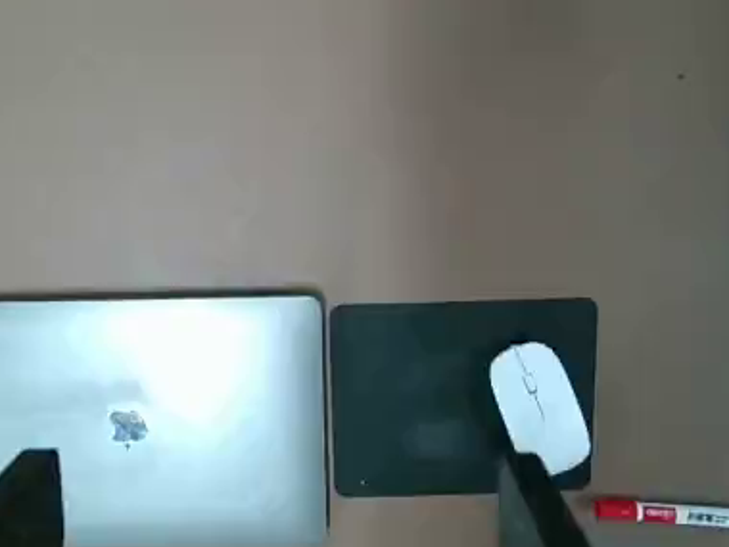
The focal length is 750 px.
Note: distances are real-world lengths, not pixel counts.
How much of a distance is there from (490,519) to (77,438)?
341mm

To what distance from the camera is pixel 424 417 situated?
0.605 m

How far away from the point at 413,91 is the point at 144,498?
0.386 meters

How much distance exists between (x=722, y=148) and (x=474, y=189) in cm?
18.8

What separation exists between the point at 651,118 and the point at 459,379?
24.6cm

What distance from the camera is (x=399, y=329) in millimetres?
587

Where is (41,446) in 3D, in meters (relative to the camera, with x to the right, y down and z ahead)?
(-0.258, 0.137, 0.590)

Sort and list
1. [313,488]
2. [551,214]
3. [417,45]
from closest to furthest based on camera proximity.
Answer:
[417,45], [551,214], [313,488]

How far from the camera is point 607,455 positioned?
62.5cm

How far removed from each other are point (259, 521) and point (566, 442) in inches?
9.96

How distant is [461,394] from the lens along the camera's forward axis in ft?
1.972

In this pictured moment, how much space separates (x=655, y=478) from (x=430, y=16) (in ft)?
1.356

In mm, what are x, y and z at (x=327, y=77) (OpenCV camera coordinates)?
(-28, -144, 539)

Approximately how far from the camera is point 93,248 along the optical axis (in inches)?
22.09

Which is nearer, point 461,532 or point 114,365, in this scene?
point 114,365

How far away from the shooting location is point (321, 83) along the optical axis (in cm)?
53.9

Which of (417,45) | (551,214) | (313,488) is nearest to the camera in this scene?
(417,45)

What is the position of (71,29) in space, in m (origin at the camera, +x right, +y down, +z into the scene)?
(-0.213, -0.178, 0.520)

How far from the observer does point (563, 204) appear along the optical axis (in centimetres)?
57.2

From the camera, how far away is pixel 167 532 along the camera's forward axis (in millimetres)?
614

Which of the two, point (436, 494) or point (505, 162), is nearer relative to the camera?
point (505, 162)

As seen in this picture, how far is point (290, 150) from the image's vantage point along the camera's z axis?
55.0cm

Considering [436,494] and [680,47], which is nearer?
[680,47]
